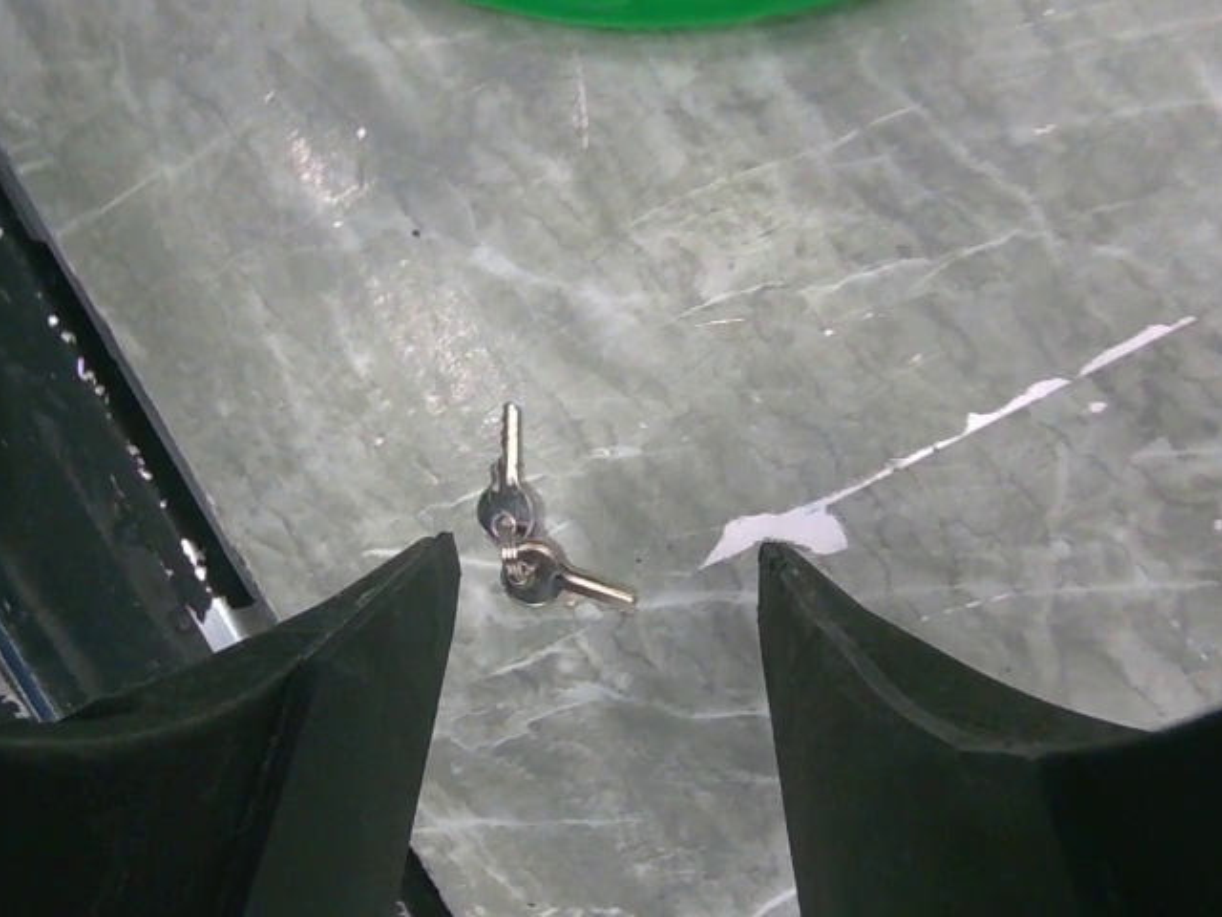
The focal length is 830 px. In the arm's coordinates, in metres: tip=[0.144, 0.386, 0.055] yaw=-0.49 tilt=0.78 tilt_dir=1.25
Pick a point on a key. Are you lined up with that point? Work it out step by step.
Key: pixel (543, 577)
Going straight down, the gripper lands at: (639, 515)
Offset right in the picture ≈ -0.023 m
Offset up in the picture ≈ -0.016 m
Picture right, in the arm's axes = (cos(yaw), sin(yaw)) = (cos(-0.49), sin(-0.49)) = (0.882, -0.471)
Picture up, in the arm's axes = (-sin(yaw), cos(yaw)) = (0.471, 0.882)
Move = offset right × picture right + offset up × picture up = -0.023 × (0.882, -0.471) + (-0.016) × (0.471, 0.882) = (-0.028, -0.003) m
Goal = tip + move = (0.144, 0.386) + (-0.028, -0.003) = (0.116, 0.383) m
Distance to move = √((-0.028)² + (-0.003)²) = 0.028 m
Lined up (within 0.02 m)? 0.028 ≥ 0.02, so no
